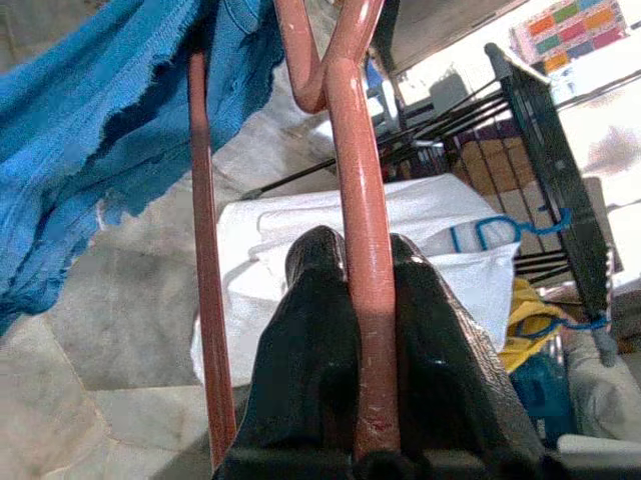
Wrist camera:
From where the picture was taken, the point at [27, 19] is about 37 inches away.
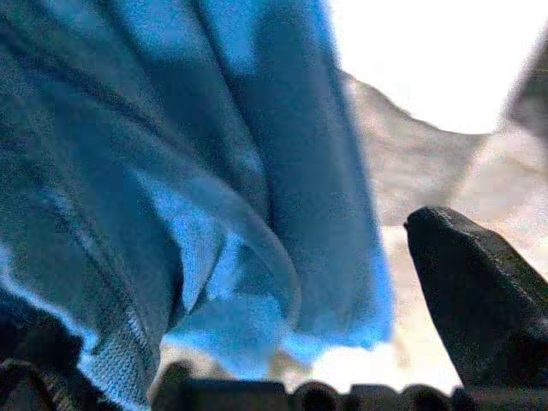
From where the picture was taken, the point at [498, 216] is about 29 inches away.
